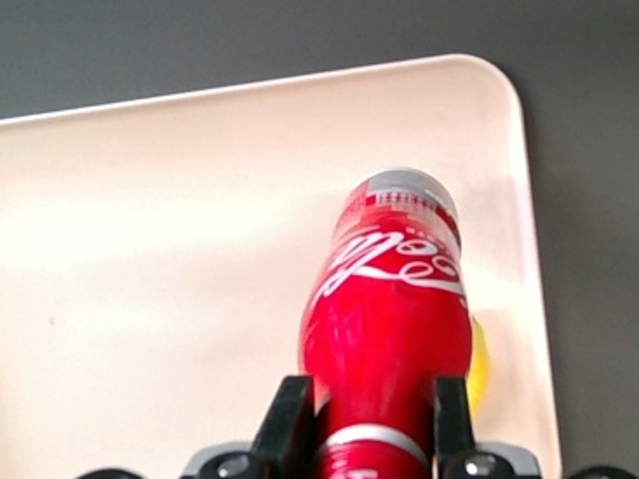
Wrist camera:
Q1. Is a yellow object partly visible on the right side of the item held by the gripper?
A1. Yes, part of a yellow object is visible there.

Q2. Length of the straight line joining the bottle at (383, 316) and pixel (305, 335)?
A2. about 0.023 meters

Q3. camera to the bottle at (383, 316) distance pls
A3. about 0.157 meters

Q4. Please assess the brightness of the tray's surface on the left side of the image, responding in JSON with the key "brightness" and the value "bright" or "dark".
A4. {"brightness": "bright"}

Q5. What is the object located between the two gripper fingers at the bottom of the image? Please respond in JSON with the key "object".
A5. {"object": "Coca-Cola bottle"}

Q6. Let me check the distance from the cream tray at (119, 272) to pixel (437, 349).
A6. about 0.320 meters

